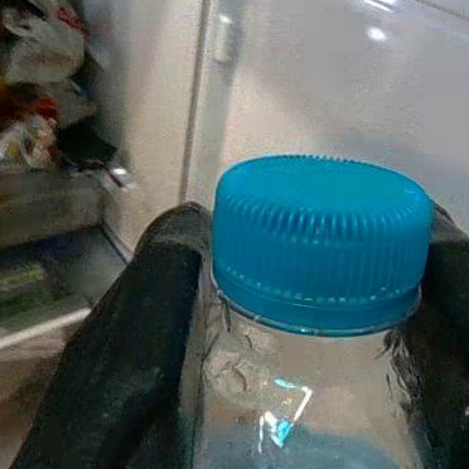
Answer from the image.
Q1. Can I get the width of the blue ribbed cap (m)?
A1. Approx. 0.029 metres

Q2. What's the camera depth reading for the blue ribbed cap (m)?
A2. Approx. 0.061 metres

